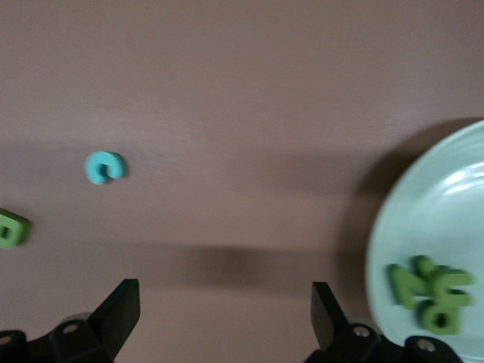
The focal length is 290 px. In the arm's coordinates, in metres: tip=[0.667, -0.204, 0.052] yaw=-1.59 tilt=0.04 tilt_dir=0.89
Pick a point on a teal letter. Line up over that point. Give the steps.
Teal letter: at (103, 167)
Spot straight below the gripper: (233, 263)
Offset right in the image: about -0.093 m
Offset up in the image: about 0.073 m
Image right, in the arm's axes = (cos(yaw), sin(yaw)) = (cos(-1.59), sin(-1.59)) = (-0.019, -1.000)
Image up, in the arm's axes = (-sin(yaw), cos(yaw)) = (1.000, -0.019)
Move = offset right * image right + offset up * image up = -0.093 * (-0.019, -1.000) + 0.073 * (1.000, -0.019) = (0.075, 0.092) m
Goal = tip + move = (0.667, -0.204) + (0.075, 0.092) = (0.742, -0.112) m
Distance to move = sqrt(0.075^2 + 0.092^2) = 0.119 m
Lined up before moving (within 0.02 m)? 0.119 >= 0.02, so no
